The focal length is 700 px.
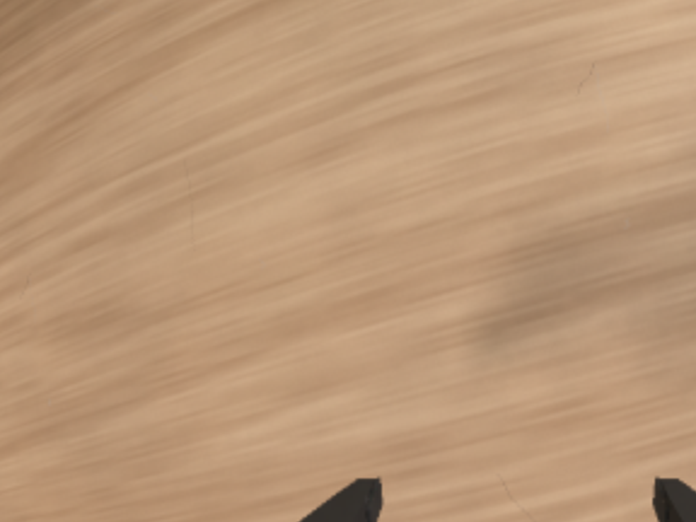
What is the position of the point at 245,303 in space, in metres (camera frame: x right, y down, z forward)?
(-0.038, 0.015, 0.255)

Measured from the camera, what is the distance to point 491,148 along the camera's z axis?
0.228 meters

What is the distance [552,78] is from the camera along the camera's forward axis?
0.731 ft

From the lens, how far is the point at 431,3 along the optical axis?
0.781ft

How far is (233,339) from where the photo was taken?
25.6 centimetres

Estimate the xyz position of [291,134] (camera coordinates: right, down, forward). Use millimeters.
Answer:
(-21, -46, 252)

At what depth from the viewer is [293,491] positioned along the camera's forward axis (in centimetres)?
24.6

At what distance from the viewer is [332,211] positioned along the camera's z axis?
9.66 inches

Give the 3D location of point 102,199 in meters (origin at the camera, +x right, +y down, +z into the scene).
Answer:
(-0.101, -0.027, 0.279)

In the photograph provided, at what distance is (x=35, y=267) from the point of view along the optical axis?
0.953 ft

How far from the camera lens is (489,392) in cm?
22.4

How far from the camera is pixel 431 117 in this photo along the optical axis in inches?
9.28
